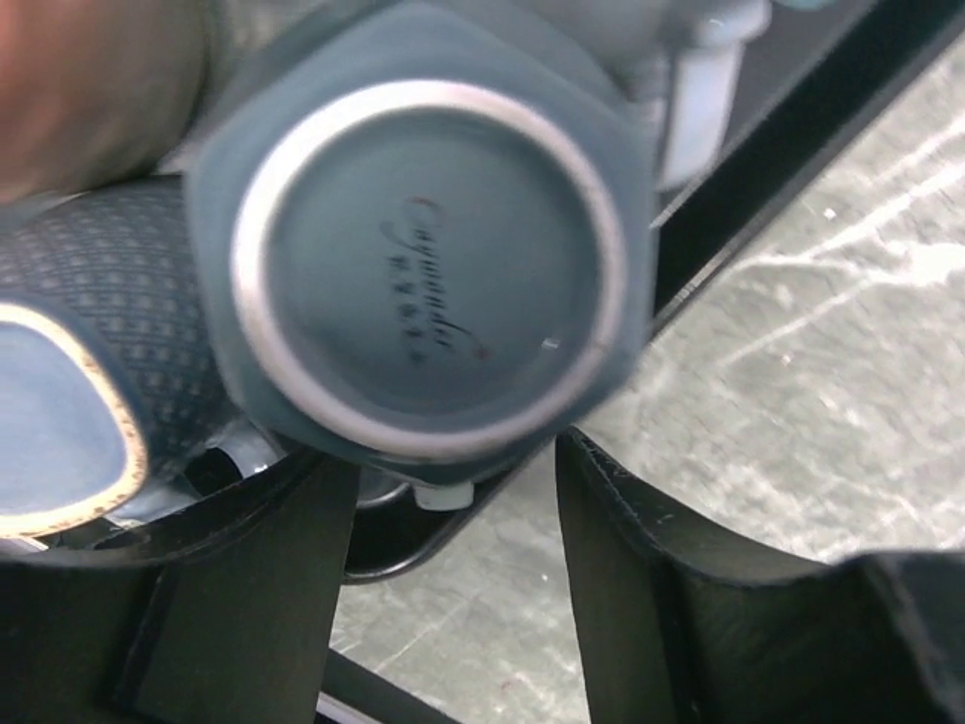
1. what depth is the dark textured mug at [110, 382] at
9.7 centimeters
